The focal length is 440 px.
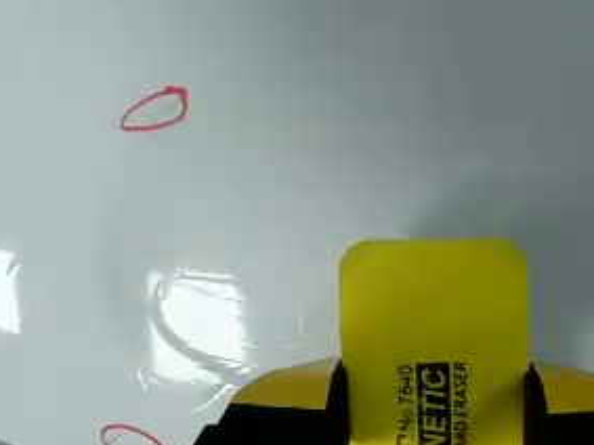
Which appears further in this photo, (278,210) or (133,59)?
(133,59)

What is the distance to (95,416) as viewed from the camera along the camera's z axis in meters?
0.200

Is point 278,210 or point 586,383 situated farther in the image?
point 278,210

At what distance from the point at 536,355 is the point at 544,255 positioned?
4.0 centimetres

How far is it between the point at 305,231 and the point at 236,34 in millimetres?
89

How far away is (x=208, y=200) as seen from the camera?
18.0 cm

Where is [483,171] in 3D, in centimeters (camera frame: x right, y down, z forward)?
(6.8, -1.9, 15.1)

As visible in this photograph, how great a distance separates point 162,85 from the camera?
18.8 cm

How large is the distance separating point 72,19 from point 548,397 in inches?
10.54

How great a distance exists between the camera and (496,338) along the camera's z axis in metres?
0.092

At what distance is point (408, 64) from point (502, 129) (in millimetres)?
45

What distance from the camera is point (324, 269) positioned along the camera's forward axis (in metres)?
0.166

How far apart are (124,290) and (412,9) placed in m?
0.173

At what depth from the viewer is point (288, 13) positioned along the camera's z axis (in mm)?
173

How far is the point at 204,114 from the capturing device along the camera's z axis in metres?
0.181

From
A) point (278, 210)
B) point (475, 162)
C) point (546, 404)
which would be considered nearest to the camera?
point (546, 404)

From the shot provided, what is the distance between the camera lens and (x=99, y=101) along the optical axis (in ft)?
0.652

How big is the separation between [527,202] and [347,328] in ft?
0.298

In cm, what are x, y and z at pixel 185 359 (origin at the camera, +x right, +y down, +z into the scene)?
(-5.1, 5.9, 18.3)

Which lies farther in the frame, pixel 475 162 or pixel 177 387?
pixel 177 387

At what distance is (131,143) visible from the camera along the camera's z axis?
192 mm

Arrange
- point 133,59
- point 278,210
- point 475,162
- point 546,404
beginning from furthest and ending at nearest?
1. point 133,59
2. point 278,210
3. point 475,162
4. point 546,404

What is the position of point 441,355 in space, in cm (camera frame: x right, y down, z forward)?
(3.1, 3.1, 9.4)
